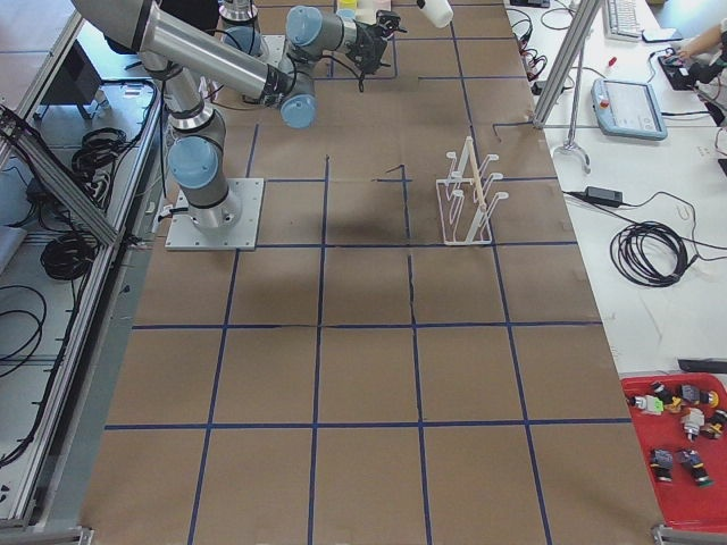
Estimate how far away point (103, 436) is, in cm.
93.3
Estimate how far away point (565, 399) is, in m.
0.968
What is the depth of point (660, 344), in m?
1.103
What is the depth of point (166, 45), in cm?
76.4
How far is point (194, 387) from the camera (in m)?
0.990
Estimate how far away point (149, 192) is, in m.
2.306
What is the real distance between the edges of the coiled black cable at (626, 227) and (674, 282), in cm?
20.2
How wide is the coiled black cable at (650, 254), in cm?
22.9
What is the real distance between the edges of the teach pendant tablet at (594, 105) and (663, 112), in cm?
24.2
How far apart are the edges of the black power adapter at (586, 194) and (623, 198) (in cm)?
11.4
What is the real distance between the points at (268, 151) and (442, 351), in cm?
83.3
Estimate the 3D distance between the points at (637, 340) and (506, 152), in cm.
66.6
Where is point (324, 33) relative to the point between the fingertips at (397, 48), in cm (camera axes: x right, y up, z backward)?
-17.3, -7.1, 19.7
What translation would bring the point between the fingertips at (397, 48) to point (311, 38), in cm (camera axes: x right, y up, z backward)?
-20.0, -8.4, 20.4
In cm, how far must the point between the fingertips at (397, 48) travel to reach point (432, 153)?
35.4
